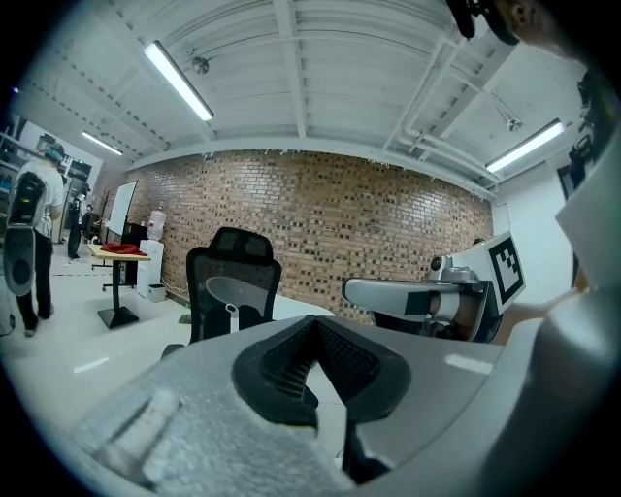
In this photo, does the spot at (337, 240) lie less than 300 cm from the point the shot was taken from?
Yes.
How far off is the spot at (358, 209) from whoever took this picture? Tell me briefly.
The spot at (358, 209) sits 166 cm from the camera.
Range to the spot at (359, 298)? Tell me briefly.
The spot at (359, 298) is at a depth of 12 cm.
Who's farther from the camera here, the spot at (331, 208) or the spot at (222, 316)? Use a full sentence.
Comparing how far the spot at (331, 208) and the spot at (222, 316) are from the camera, the farther is the spot at (331, 208).
Tell me how far into the scene the spot at (290, 272) sits, measured from the camera. Use a full sentence.
The distance between the lens and the spot at (290, 272) is 163 cm.
